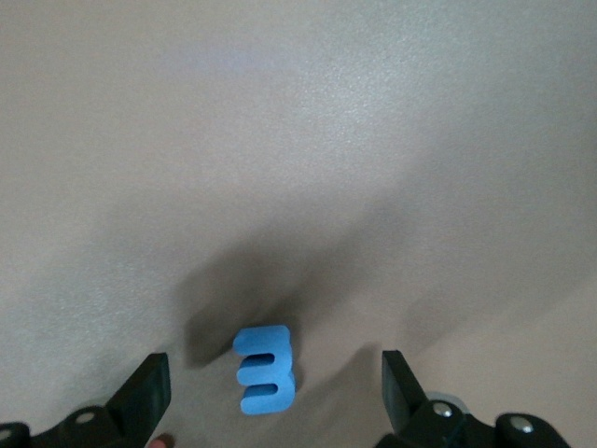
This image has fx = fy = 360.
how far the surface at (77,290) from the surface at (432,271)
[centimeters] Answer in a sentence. Measured point to point, the surface at (77,290) and the surface at (432,271) are 15.5 centimeters apart.
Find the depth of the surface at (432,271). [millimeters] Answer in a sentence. The camera is separated from the surface at (432,271) by 160 millimeters.
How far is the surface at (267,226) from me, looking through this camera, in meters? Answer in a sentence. The surface at (267,226) appears at a camera distance of 0.154 meters.
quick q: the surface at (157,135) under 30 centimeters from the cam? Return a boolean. true
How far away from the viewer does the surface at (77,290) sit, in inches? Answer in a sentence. From where the picture was taken, the surface at (77,290) is about 6.1 inches away.
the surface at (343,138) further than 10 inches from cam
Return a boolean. false
